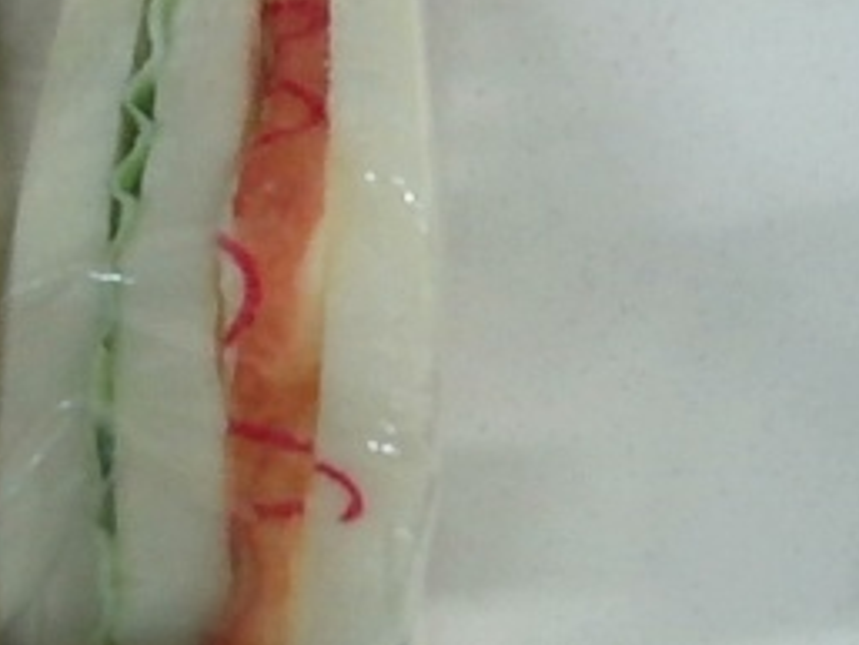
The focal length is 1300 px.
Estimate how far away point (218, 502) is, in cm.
12.5
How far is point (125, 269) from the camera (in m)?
0.13
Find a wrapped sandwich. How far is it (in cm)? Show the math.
Pixel: (215, 402)
Edges: (1, 398), (432, 409)
Span in the image = √((432 - 1)² + (409 - 398)²) = 431 px
Physical span ≈ 4.4 cm
Depth = focal length · physical span / span in the image = 1300 · 4.4 / 431 = 13.3 cm
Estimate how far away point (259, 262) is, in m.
0.13
